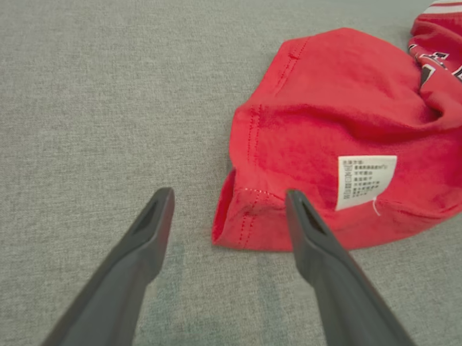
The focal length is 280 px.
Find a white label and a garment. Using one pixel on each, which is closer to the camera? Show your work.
White label: pixel (364, 170), depth ≈ 13.0 cm
Garment: pixel (390, 130), depth ≈ 16.0 cm
Depths: 13.0 < 16.0
Closer to the camera: white label
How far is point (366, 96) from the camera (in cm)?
17.8
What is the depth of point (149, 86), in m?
0.198
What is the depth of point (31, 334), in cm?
12.4
